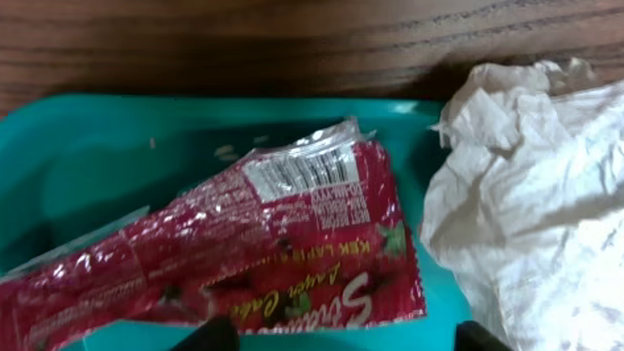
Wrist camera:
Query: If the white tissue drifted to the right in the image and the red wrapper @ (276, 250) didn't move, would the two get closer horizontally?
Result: no
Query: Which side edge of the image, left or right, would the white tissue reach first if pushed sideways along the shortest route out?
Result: right
